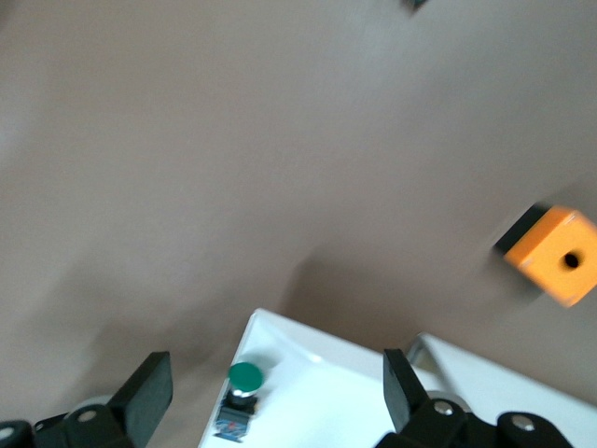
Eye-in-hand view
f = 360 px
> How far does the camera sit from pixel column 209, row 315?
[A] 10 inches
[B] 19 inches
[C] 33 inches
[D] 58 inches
B
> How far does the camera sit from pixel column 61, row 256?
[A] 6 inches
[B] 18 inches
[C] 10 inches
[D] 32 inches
B
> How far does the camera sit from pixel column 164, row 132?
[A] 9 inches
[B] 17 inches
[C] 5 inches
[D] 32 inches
B
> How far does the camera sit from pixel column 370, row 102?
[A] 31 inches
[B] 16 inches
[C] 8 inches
B
